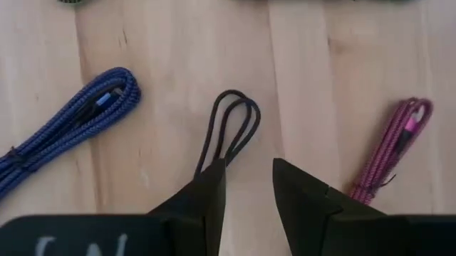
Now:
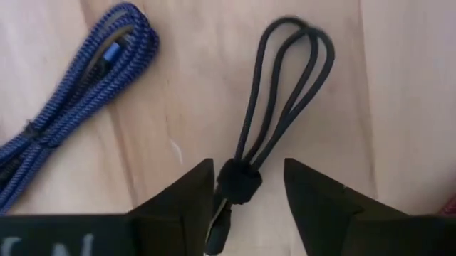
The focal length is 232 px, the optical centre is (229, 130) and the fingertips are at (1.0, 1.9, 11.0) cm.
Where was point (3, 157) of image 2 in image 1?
out of view
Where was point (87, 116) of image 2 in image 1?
[73, 146]
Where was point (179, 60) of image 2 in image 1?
[155, 111]
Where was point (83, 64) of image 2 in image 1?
[78, 106]
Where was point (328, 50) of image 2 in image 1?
[257, 113]
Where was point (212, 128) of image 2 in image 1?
[175, 160]
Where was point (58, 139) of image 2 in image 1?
[39, 165]
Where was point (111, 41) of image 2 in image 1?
[104, 91]
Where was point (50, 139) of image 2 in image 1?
[32, 164]
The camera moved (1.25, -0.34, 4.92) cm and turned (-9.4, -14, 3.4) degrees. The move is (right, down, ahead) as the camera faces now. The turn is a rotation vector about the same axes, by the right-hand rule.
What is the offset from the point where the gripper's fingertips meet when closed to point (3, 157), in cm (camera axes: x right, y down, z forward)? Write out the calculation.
Same point in image 1: out of view, so can't triangulate
Depth: about 12.8 cm
Right of the camera: about -12.7 cm
Down from the camera: about 1.5 cm
Offset = (right, down, depth) - fingertips = (-12.7, 1.5, 12.8) - (1.0, 1.9, 11.0) = (-13.7, -0.4, 1.8) cm
Between the fingers? no
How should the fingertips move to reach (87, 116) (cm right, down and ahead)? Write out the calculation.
Same point in image 1: (73, 146)
Lens distortion: small
Without the rotation = (73, 146) rotated by (9.4, 14, -3.4) degrees = (145, 115)
Disparity in x = 145 - 87 = 58 px
Pixels from centre = 145 - 229 = -84 px
Depth = (focal length * move right - pixels from centre * move ahead) / disparity = (232 * 1.25 - (-84) * 4.92) / 58 = (290 - (-413.28)) / 58 = 703.28 / 58 = 12.1 cm
Right of the camera = (x - centre x) * depth / focal length = (87 - 229) * 12.1 / 232 = -7.4 cm
Down from the camera = (y - centre y) * depth / focal length = (116 - 130) * 12.1 / 232 = -0.7 cm
Offset = (right, down, depth) - fingertips = (-7.4, -0.7, 12.1) - (1.0, 1.9, 11.0) = (-8.4, -2.6, 1.1) cm
Between the fingers? no
